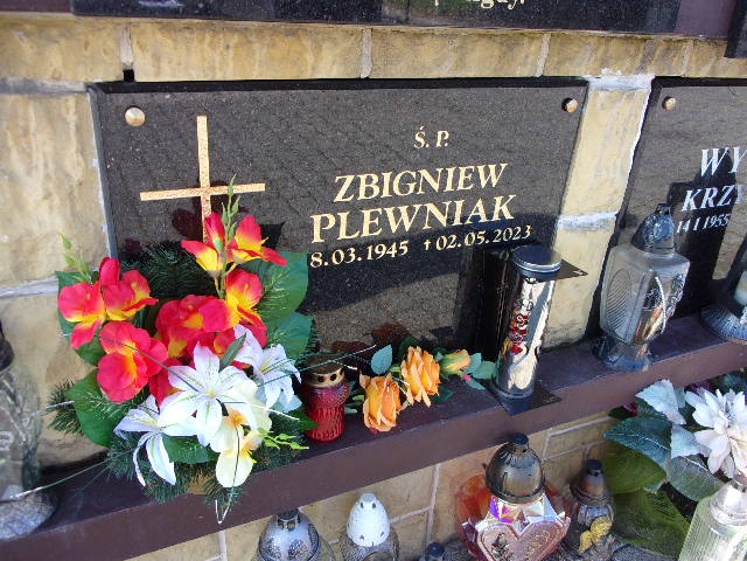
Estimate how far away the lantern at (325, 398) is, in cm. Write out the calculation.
Edges: (325, 354), (325, 442)
True size ≈ 13.1 cm
Apparent size = 442 - 354 = 88 px
Focal length ≈ 600 px
Distance = focal length * true size / apparent size = 600 * 13.1 / 88 = 89.3 cm
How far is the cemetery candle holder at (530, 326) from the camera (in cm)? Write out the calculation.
Edges: (549, 246), (514, 414)
True size ≈ 24.8 cm
Apparent size = sqrt((549 - 514)^2 + (414 - 246)^2) = 172 px
Distance = focal length * true size / apparent size = 600 * 24.8 / 172 = 86.5 cm
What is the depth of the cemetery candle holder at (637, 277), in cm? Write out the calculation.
Edges: (663, 204), (621, 370)
True size ≈ 31.5 cm
Apparent size = sqrt((663 - 621)^2 + (370 - 204)^2) = 171 px
Distance = focal length * true size / apparent size = 600 * 31.5 / 171 = 110.5 cm
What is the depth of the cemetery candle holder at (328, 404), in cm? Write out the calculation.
Edges: (325, 354), (325, 442)
True size ≈ 13.2 cm
Apparent size = 442 - 354 = 88 px
Distance = focal length * true size / apparent size = 600 * 13.2 / 88 = 90.0 cm
